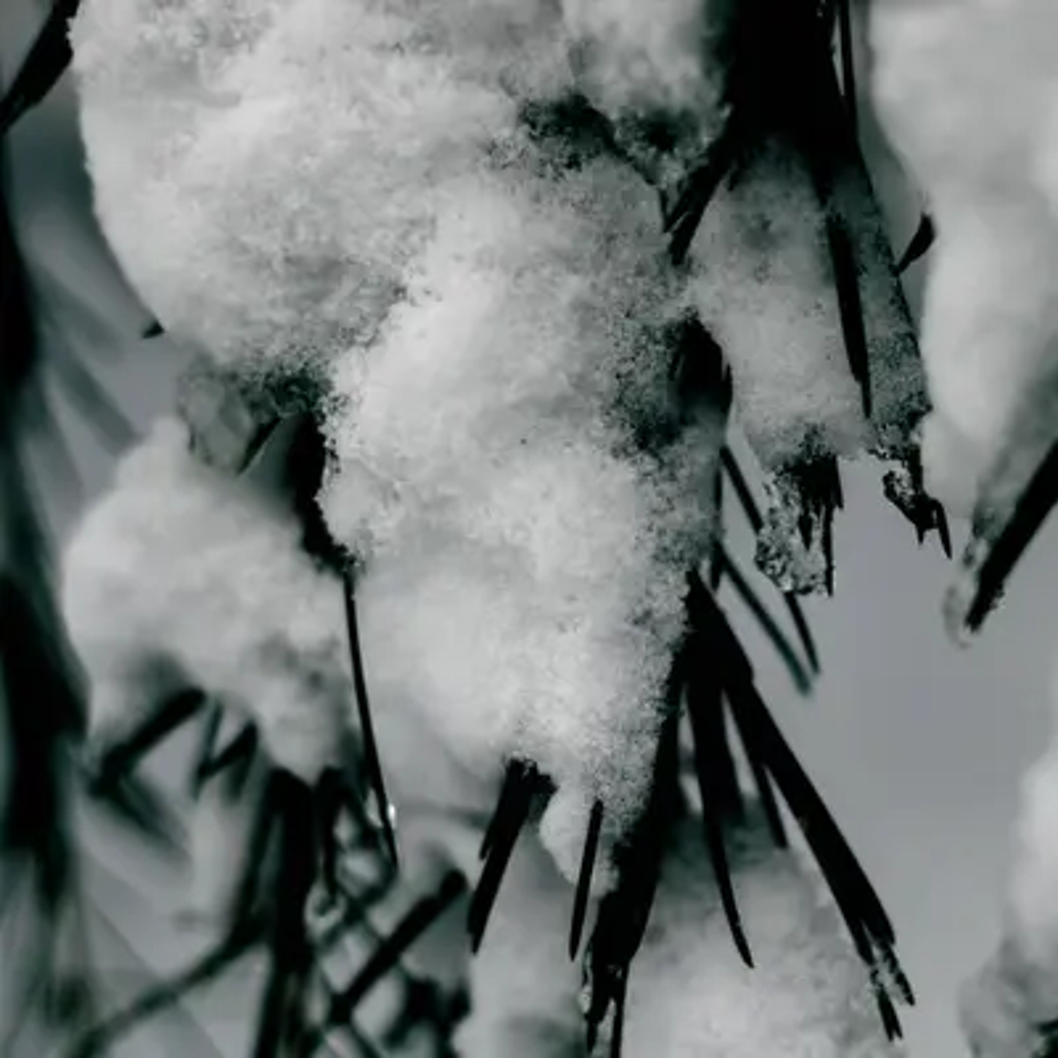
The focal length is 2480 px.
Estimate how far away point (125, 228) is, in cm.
21.2
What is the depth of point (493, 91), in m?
0.20
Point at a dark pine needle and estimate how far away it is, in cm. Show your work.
Location: (366, 718)
Endpoints: (345, 572), (392, 863)
Apparent size = sqrt((392 - 345)^2 + (863 - 572)^2) = 295 px
True size ≈ 2.4 cm
Distance = focal length * true size / apparent size = 2480 * 2.4 / 295 = 20.2 cm
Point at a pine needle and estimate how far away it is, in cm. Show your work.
Location: (715, 781)
Endpoints: (696, 638), (744, 964)
Apparent size = sqrt((744 - 696)^2 + (964 - 638)^2) = 330 px
True size ≈ 2.9 cm
Distance = focal length * true size / apparent size = 2480 * 2.9 / 330 = 21.8 cm
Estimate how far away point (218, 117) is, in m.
0.21
